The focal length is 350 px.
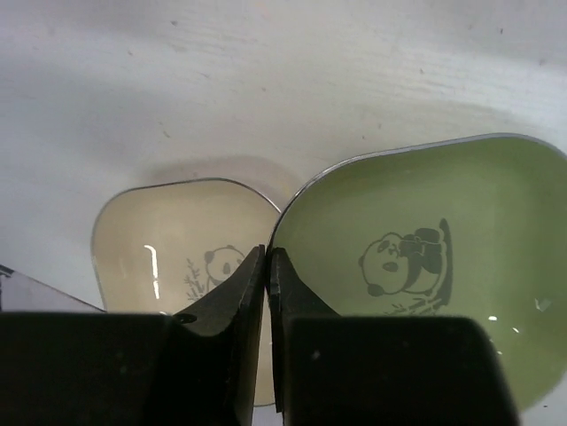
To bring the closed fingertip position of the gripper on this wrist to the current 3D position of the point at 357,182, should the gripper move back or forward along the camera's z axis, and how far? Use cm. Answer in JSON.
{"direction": "forward", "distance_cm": 3.3}

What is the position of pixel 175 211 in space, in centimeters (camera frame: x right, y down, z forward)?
(-7.4, -0.5, 23.9)

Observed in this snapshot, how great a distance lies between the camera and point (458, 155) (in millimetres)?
181

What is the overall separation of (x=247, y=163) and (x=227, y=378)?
0.516 feet

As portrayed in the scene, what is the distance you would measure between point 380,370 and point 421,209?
173 mm

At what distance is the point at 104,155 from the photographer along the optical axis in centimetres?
24.7

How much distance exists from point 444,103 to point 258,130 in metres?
0.102

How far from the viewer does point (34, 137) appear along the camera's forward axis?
26.3cm

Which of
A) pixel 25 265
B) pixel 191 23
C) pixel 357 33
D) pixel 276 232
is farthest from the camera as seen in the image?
pixel 25 265

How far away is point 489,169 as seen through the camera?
0.181m

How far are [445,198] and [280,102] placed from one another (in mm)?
106

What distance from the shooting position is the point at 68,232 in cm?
27.5

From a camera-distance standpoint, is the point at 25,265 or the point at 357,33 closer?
the point at 357,33

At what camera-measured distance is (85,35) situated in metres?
0.229

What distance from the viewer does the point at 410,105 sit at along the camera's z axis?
0.588 ft

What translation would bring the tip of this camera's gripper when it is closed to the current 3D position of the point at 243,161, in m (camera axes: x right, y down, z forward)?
(-0.019, -0.052, 0.066)

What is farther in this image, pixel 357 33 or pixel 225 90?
pixel 225 90

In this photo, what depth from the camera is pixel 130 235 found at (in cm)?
25.6

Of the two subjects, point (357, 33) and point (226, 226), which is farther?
point (226, 226)

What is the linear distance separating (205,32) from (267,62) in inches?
1.68

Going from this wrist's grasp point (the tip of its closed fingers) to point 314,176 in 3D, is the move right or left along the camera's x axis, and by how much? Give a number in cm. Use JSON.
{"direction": "right", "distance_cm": 2.4}

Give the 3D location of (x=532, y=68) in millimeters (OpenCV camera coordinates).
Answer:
(116, -70, 160)

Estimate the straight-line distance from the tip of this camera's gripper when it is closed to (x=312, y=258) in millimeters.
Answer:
39

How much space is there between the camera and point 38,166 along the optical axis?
0.883ft

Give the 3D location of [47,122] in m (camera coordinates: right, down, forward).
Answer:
(-0.177, -0.071, 0.256)

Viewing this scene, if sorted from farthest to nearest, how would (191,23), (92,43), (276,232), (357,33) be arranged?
(92,43) > (191,23) > (357,33) > (276,232)

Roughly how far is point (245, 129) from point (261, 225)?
2.38 inches
